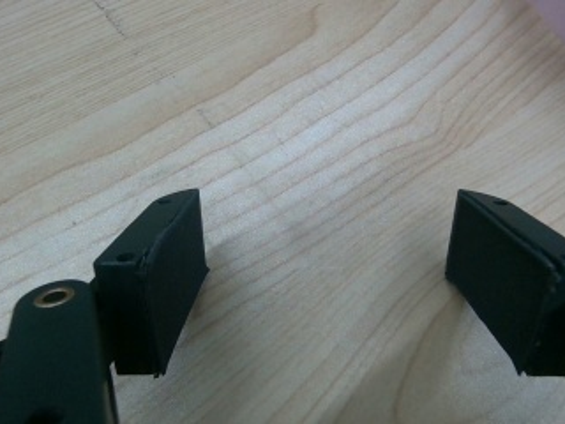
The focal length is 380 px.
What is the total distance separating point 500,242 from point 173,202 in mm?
69

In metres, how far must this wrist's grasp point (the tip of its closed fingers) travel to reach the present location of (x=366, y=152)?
0.03

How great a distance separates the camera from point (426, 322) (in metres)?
0.10

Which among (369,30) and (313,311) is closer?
(313,311)

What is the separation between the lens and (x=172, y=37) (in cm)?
15.0

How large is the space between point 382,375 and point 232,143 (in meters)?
0.08

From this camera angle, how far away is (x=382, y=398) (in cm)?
9.0

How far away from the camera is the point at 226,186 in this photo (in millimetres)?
118

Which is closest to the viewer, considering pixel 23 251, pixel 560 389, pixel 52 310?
pixel 52 310

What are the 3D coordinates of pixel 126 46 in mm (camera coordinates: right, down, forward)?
(-60, -63, 148)

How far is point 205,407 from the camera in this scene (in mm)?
90

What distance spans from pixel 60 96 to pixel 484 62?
0.506 ft

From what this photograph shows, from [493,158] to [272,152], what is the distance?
0.232ft

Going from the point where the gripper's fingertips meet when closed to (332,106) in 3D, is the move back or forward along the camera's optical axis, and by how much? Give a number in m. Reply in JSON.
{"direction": "forward", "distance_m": 0.020}

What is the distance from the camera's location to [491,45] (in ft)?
0.47

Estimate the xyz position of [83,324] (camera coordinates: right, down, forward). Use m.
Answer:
(-0.030, 0.017, 0.060)

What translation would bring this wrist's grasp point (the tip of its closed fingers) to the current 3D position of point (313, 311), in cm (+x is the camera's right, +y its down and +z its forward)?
(-0.6, 2.4, -1.1)

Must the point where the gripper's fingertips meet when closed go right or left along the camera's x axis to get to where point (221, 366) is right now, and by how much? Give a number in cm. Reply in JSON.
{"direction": "left", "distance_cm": 2.9}

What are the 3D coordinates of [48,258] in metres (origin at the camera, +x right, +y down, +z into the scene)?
(-0.065, 0.013, 0.109)

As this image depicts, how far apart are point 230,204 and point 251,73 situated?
54mm

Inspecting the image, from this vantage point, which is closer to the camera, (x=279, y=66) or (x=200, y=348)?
(x=200, y=348)

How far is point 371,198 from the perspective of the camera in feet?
0.38

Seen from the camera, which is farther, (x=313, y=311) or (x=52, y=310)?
(x=313, y=311)

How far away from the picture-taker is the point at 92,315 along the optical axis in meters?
0.06

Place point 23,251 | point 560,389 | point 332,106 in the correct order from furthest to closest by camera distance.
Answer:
point 332,106 > point 23,251 > point 560,389

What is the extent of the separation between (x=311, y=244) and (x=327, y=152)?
1.27 inches

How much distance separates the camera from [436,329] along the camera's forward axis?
0.10m
